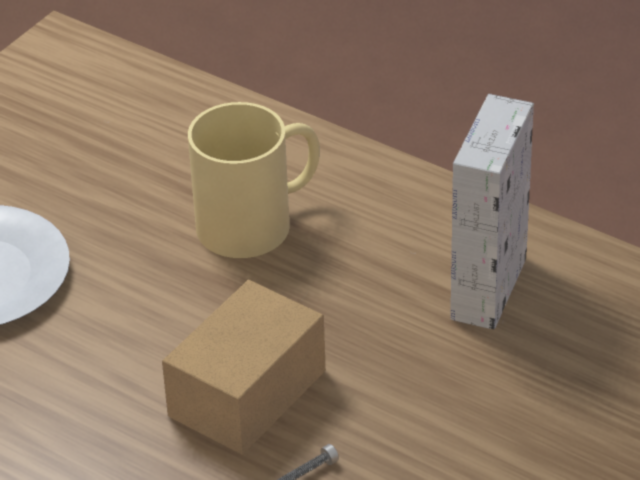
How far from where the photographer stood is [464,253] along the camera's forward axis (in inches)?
69.92

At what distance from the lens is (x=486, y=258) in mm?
1771

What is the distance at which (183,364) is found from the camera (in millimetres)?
1710

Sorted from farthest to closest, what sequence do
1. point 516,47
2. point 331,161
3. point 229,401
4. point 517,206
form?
point 516,47
point 331,161
point 517,206
point 229,401

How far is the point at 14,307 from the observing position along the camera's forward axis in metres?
1.840

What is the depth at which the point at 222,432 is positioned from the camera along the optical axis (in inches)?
67.76

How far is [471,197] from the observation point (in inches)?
68.27

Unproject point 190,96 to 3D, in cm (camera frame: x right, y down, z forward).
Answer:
(-12.2, -13.5, 206.8)

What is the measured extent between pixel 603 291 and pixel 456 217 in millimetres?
174

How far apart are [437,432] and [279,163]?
278 mm

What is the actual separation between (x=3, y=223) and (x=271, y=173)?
0.251 m

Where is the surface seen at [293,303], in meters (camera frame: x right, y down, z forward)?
(-0.021, 0.051, 1.758)

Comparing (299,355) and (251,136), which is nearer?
(299,355)

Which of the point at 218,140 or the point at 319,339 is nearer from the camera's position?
the point at 319,339

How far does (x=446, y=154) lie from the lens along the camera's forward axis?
3126 mm

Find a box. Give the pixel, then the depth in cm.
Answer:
[490, 210], 173.6 cm

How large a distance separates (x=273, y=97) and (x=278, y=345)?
154.1cm

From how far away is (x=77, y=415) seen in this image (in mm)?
1760
